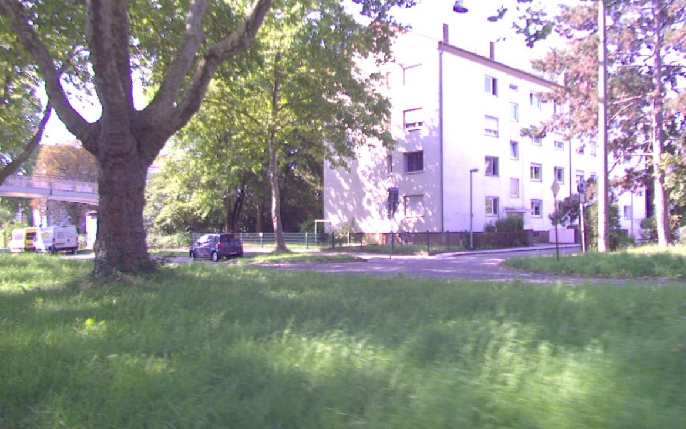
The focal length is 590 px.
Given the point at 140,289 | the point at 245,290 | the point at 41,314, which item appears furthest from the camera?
the point at 140,289

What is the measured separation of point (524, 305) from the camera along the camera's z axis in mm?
6929

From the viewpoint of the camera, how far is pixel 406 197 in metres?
38.5

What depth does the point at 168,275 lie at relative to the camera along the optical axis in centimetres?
1131

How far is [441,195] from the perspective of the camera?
36.5m

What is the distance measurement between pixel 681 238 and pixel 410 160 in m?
17.7

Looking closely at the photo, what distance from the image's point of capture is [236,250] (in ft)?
110

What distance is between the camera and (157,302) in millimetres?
8564

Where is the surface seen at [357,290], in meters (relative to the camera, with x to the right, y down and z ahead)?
(0.25, 1.20, 9.55)

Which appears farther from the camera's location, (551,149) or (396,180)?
(551,149)

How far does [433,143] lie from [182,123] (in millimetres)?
26787

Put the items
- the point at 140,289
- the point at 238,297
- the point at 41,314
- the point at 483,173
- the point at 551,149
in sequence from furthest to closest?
1. the point at 551,149
2. the point at 483,173
3. the point at 140,289
4. the point at 238,297
5. the point at 41,314

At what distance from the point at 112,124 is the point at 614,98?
20795mm

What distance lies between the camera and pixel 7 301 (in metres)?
9.79

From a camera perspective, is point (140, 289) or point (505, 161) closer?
point (140, 289)

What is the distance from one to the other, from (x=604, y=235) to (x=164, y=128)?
72.8 feet

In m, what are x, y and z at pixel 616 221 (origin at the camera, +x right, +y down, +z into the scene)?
(12.94, 0.34, 26.81)

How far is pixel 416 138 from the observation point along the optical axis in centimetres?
3776

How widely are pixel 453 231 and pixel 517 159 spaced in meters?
9.89

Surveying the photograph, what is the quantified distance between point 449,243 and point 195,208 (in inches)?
1041

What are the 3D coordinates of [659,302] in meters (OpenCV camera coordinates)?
(3.63, 0.99, 6.47)

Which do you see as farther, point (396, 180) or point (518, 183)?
point (518, 183)

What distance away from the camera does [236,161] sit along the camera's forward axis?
35.7 metres
